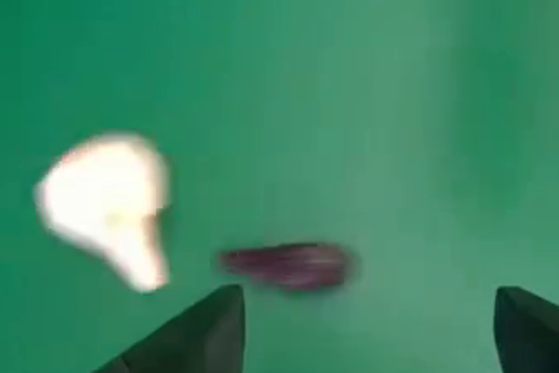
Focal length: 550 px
how much do we shift the wrist sideways to center the fingers on the garlic bulb at pixel (108, 207)
Tell me briefly.

0.094 meters left, roughly.

How far ahead of your fingertips is the garlic bulb at pixel (108, 207), counting only the way the gripper faces? Tell me briefly.

0.106 meters along the approach axis.

